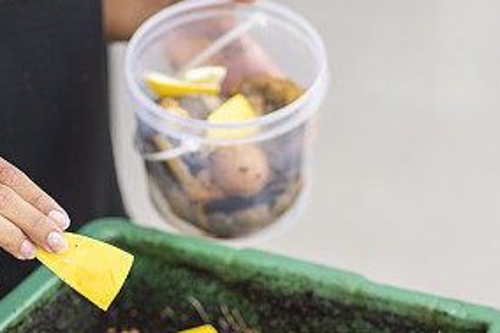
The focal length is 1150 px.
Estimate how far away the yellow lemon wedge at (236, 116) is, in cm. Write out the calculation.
Edges: (208, 116), (259, 116)
True span ≈ 4.9 cm
Span in pixels = 259 - 208 = 51 px
Distance = focal length * true span / span in pixels = 1150 * 4.9 / 51 = 110.5 cm
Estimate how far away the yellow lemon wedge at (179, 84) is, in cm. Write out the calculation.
Edges: (145, 81), (225, 75)
True span ≈ 8.1 cm
Span in pixels = sqrt((225 - 145)^2 + (81 - 75)^2) = 80 px
Distance = focal length * true span / span in pixels = 1150 * 8.1 / 80 = 116.4 cm
